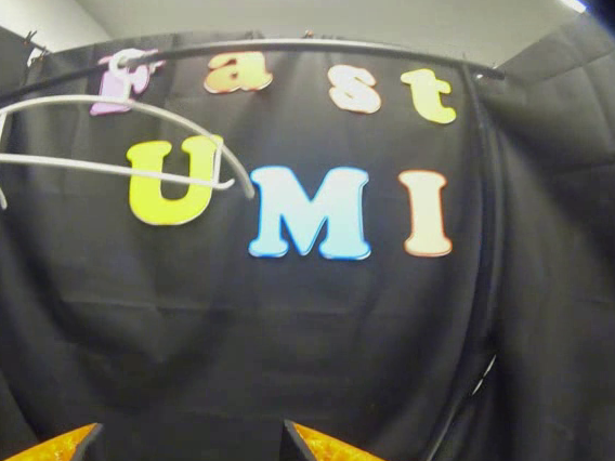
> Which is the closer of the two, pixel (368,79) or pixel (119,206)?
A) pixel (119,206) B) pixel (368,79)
A
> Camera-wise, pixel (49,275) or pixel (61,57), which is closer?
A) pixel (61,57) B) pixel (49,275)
B
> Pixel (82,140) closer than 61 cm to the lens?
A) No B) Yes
A
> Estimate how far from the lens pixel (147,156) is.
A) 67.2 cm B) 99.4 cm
B
